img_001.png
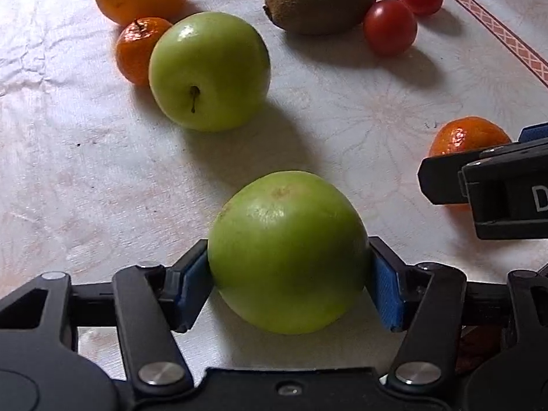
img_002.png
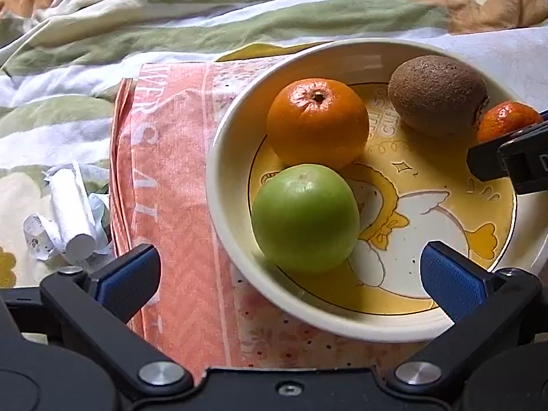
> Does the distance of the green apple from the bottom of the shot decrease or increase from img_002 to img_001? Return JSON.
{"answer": "increase"}
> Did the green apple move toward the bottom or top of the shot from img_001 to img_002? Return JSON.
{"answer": "bottom"}
